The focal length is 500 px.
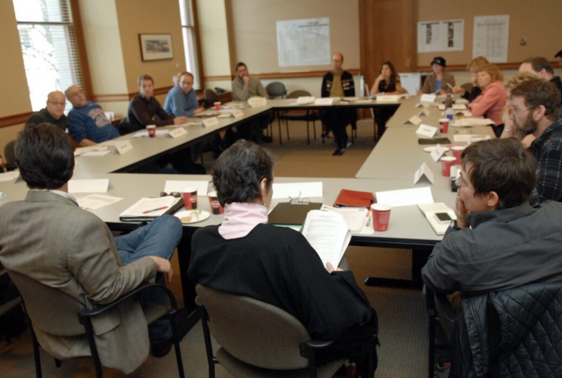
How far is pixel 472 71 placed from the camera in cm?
525

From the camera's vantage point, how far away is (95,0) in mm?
6644

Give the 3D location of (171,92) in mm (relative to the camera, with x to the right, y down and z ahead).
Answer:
(-1345, -1188, 6160)

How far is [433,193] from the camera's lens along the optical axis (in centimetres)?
252

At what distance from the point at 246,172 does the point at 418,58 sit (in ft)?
25.9

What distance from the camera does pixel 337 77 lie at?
7575 mm

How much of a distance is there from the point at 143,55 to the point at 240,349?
21.1 ft

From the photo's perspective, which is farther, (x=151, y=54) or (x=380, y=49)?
(x=380, y=49)

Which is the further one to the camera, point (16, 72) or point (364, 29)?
point (364, 29)

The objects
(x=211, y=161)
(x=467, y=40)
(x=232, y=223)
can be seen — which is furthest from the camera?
(x=467, y=40)

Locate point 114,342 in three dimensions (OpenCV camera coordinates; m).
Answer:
(-0.59, 0.55, 1.80)

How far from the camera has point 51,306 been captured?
173 centimetres

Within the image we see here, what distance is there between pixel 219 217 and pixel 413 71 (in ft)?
23.8

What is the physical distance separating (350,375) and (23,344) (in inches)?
67.5

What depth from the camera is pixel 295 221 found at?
212cm

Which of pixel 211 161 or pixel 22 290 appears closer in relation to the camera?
pixel 22 290

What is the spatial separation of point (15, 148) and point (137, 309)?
72 centimetres

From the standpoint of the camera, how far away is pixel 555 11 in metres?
7.82

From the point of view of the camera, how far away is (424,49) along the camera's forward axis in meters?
8.61

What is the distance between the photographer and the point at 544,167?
7.31 ft

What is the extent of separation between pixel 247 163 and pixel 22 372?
1677mm

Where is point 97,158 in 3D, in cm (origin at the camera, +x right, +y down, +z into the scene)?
(-139, -23, 382)

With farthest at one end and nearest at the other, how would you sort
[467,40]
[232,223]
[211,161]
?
1. [467,40]
2. [211,161]
3. [232,223]
